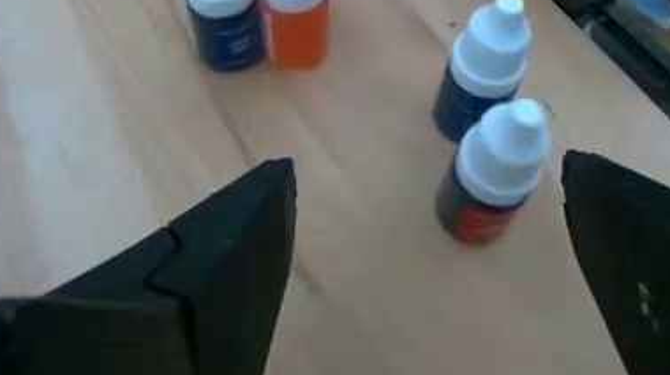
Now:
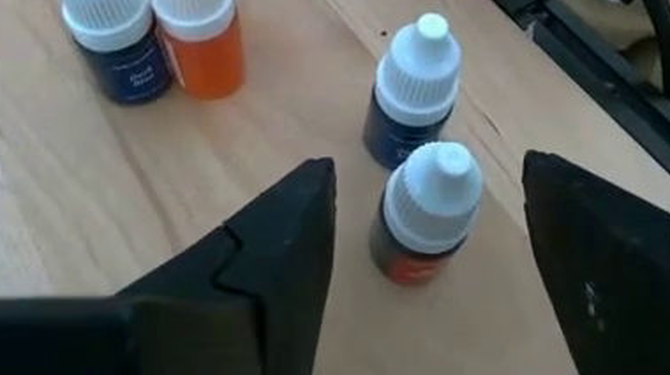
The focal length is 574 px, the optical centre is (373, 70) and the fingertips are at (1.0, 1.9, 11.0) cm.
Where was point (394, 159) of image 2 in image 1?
[460, 129]
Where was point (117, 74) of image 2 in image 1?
[219, 41]
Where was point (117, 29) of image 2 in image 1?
out of view
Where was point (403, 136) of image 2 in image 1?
[472, 107]
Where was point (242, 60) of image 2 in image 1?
[326, 37]
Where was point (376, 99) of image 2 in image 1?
[450, 72]
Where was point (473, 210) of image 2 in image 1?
[540, 164]
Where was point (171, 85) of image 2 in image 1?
[262, 58]
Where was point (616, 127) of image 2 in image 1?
[668, 122]
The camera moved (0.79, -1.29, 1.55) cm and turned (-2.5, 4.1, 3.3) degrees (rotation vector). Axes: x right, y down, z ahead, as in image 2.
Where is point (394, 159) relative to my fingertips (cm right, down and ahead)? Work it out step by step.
Match in image 1: (460, 129)
Lens distortion: small
Corrected for the turn = (460, 129) rotated by (2.5, -4.1, -3.3) degrees = (421, 100)
Disparity in y = 100 - 159 = -59 px
Pixels from centre = 100 - 70 = 30 px
Depth = (focal length * move down - pixels from centre * move ahead) / disparity = (574 * (-1.29) - 30 * 1.55) / (-59) = (-740.46 - 46.5) / (-59) = -786.96 / (-59) = 13.3 cm
Right of the camera = (x - centre x) * depth / focal length = (394 - 373) * 13.3 / 574 = 0.5 cm
Down from the camera = (y - centre y) * depth / focal length = (159 - 70) * 13.3 / 574 = 2.1 cm
From the fingertips = (right, down, depth) - fingertips = (0.5, 2.1, 13.3) - (1.0, 1.9, 11.0) = (-0.5, 0.2, 2.3) cm
Is that point where the fingertips would close? no
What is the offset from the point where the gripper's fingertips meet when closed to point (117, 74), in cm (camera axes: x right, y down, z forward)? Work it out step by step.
Match in image 1: (219, 41)
Lens distortion: small
Corrected for the turn = (219, 41) rotated by (2.5, -4.1, -3.3) degrees = (171, 25)
Disparity in x = 171 - 117 = 54 px
Pixels from centre = 171 - 373 = -202 px
Depth = (focal length * move right - pixels from centre * move ahead) / disparity = (574 * 0.79 - (-202) * 1.55) / 54 = (453.46 - (-313.1)) / 54 = 766.56 / 54 = 14.2 cm
Right of the camera = (x - centre x) * depth / focal length = (117 - 373) * 14.2 / 574 = -6.3 cm
Down from the camera = (y - centre y) * depth / focal length = (74 - 70) * 14.2 / 574 = 0.1 cm
From the fingertips = (right, down, depth) - fingertips = (-6.3, 0.1, 14.2) - (1.0, 1.9, 11.0) = (-7.3, -1.8, 3.2) cm
Is that point where the fingertips would close? no
